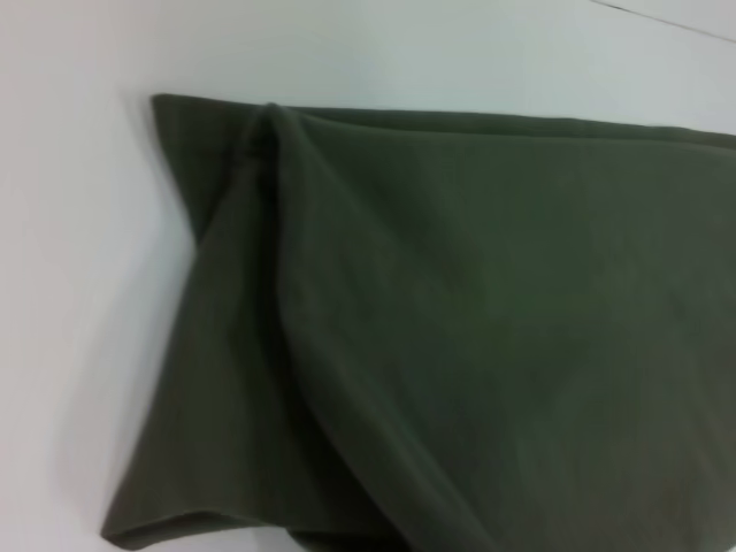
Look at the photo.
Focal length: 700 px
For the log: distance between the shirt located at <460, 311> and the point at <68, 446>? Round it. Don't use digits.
sixteen centimetres

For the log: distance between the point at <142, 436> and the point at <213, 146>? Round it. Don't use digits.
eleven centimetres

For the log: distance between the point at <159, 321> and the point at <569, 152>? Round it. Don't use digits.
twenty-five centimetres

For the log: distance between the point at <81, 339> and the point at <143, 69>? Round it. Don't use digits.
ten centimetres

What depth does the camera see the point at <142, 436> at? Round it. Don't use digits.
twenty-one centimetres

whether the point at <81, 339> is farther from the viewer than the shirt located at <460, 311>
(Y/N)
N

